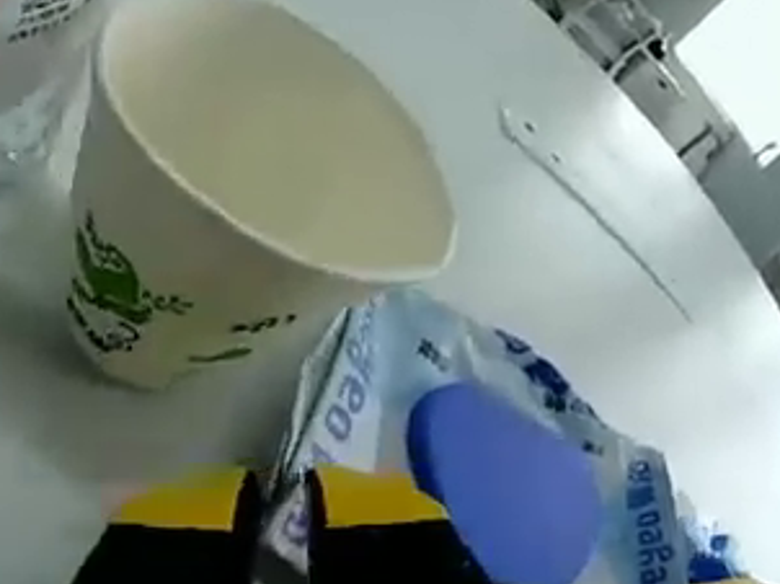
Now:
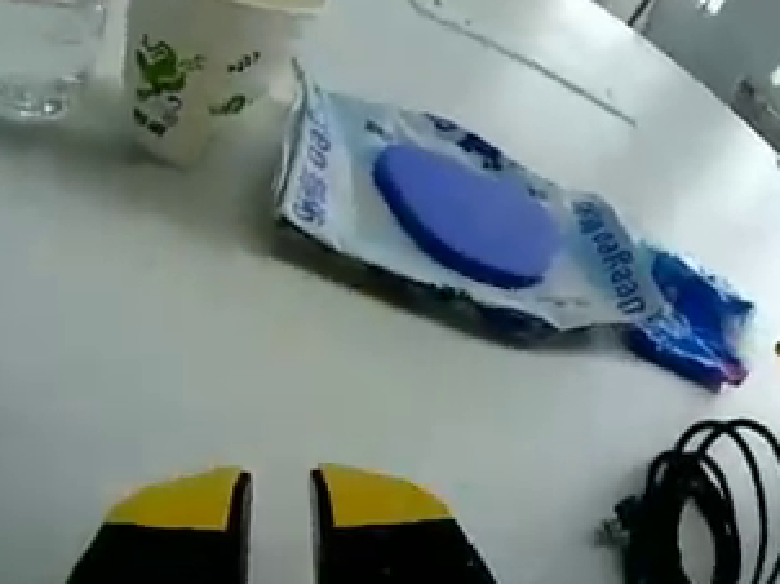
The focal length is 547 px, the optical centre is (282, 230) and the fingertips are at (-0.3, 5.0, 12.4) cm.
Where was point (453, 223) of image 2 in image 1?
[485, 512]
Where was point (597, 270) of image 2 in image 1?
[629, 565]
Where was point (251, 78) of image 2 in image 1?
[271, 335]
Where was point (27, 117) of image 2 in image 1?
out of view
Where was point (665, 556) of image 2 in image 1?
out of view
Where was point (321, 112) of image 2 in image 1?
[366, 339]
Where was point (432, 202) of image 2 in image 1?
[469, 479]
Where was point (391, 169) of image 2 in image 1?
[432, 426]
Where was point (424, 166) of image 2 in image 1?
[476, 418]
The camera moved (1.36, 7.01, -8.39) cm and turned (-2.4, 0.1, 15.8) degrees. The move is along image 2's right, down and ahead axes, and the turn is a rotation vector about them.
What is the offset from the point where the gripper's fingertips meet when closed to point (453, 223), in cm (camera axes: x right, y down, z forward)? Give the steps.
Match in image 1: (485, 512)
Lens distortion: too large to triangulate
Depth by eye ≈ 23.9 cm
Right of the camera ≈ 7.7 cm
Down from the camera ≈ -0.3 cm
Offset = (right, down, depth) - fingertips = (7.7, -0.3, 23.9) - (-0.3, 5.0, 12.4) = (8.0, -5.3, 11.5) cm
Between the fingers? no
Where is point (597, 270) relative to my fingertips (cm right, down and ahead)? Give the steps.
Match in image 1: (629, 565)
Lens distortion: too large to triangulate
Depth by eye ≈ 25.7 cm
Right of the camera ≈ 16.9 cm
Down from the camera ≈ 2.1 cm
Offset = (right, down, depth) - fingertips = (16.9, 2.1, 25.7) - (-0.3, 5.0, 12.4) = (17.2, -2.9, 13.3) cm
Between the fingers? no
